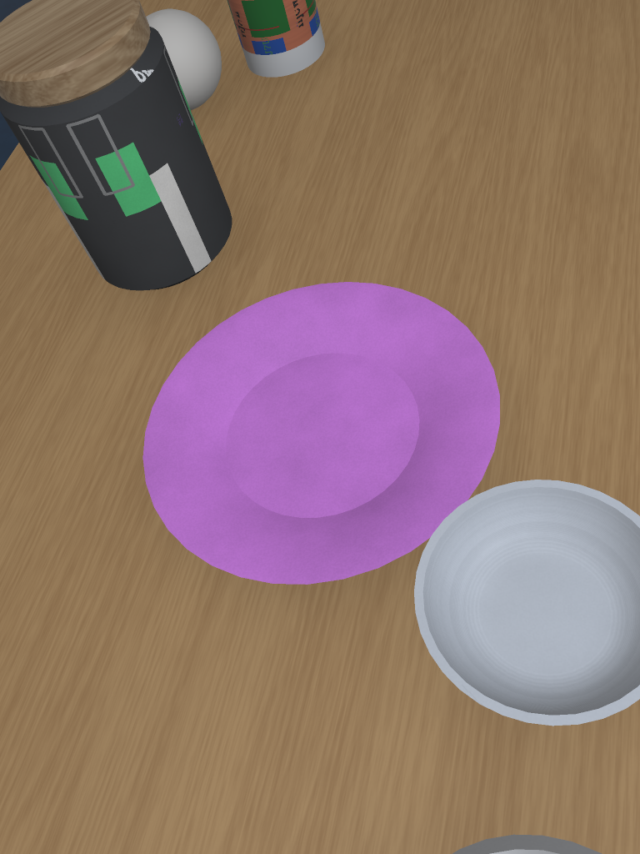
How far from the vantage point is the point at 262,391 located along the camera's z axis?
1.164 ft

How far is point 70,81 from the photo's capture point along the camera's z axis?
12.52 inches

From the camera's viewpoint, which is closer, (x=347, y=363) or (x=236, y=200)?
(x=347, y=363)

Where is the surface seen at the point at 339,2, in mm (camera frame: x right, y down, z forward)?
(13, -281, 536)

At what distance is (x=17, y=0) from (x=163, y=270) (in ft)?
8.774

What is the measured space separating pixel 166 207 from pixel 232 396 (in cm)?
9.5

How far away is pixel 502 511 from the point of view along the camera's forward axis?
0.938ft

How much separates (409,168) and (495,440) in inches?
7.41

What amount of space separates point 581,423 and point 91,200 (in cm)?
23.2

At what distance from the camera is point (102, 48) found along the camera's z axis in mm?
317

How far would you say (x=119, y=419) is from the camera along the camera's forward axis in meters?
0.369

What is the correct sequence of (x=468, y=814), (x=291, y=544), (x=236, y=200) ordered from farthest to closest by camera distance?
1. (x=236, y=200)
2. (x=291, y=544)
3. (x=468, y=814)

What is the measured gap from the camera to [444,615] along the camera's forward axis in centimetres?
27.2

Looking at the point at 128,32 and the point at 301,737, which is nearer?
the point at 301,737

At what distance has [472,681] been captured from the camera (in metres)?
0.253

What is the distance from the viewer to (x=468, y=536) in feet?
0.934

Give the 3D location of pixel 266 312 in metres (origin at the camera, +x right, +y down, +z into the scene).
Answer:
(-0.024, -0.052, 0.368)
